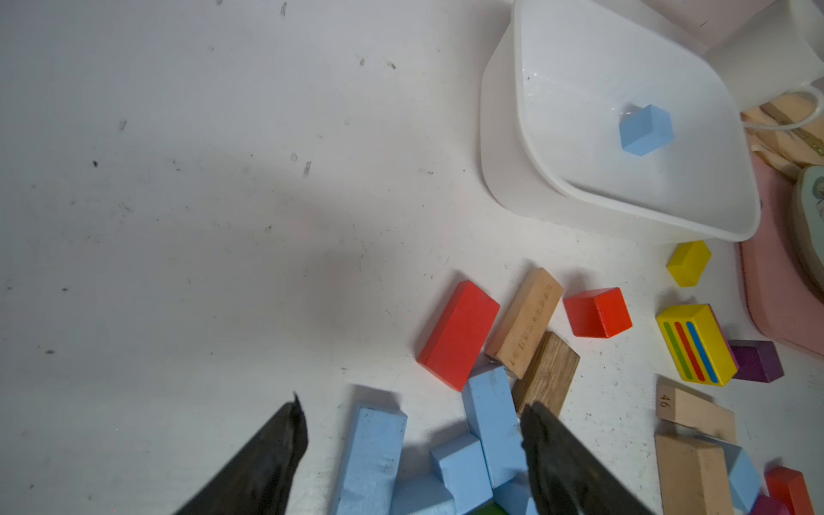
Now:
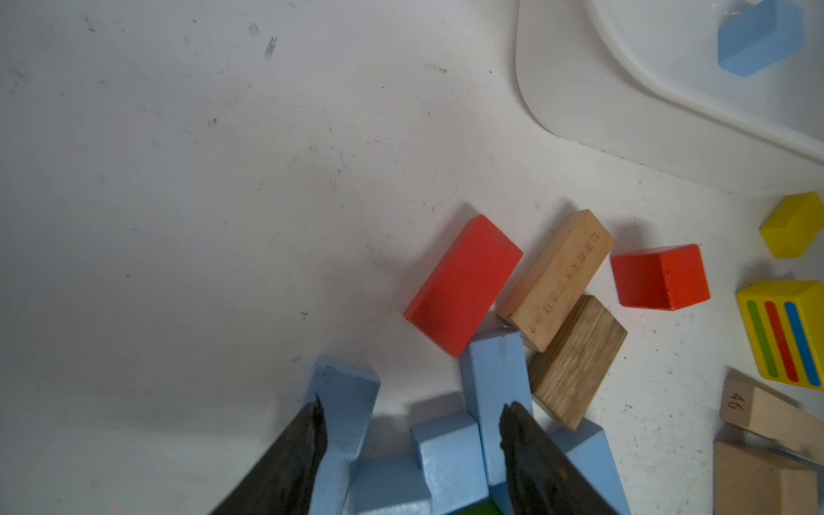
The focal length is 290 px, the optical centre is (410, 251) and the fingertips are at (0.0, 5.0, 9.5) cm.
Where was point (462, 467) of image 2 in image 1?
[471, 476]
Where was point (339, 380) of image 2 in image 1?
[376, 418]
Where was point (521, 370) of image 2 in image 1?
[507, 395]
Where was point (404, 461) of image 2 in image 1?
[427, 477]
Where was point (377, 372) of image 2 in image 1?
[402, 408]
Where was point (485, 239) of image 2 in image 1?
[472, 297]
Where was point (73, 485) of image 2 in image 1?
out of view
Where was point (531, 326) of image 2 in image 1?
[511, 360]
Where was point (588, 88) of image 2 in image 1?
[532, 190]
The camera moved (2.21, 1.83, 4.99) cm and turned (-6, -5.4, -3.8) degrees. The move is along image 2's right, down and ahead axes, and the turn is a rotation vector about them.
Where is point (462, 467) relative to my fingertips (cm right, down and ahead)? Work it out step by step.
In image 1: (471, 476)
Lens distortion: small, but non-square pixels can throw off triangulation
Estimated depth ≈ 13.1 cm
Right of the camera ≈ 2.4 cm
Down from the camera ≈ 9.2 cm
Offset = (right, down, depth) − fingertips = (2.4, 9.2, 13.1) − (0.0, 5.0, 9.5) = (2.4, 4.2, 3.6) cm
Would closing now pinch that exact spot? no
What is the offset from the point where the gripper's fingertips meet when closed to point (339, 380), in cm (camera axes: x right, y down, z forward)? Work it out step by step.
In image 1: (376, 418)
Lens distortion: small
Without the rotation = (376, 418) rotated by (6, 5.4, 3.8) degrees = (395, 377)
Parallax in x = 395 − 339 = 56 px
Pixels from centre = 395 − 410 = -15 px
Depth = (focal length × move right − pixels from centre × move ahead) / parallax = (290 × 2.21 − (-15) × 4.99) / 56 = (640.9 − (-74.85)) / 56 = 715.75 / 56 = 12.8 cm
Right of the camera ≈ -3.1 cm
Down from the camera ≈ 5.3 cm
Offset = (right, down, depth) − fingertips = (-3.1, 5.3, 12.8) − (0.0, 5.0, 9.5) = (-3.1, 0.3, 3.3) cm
Would closing now pinch that exact spot? no
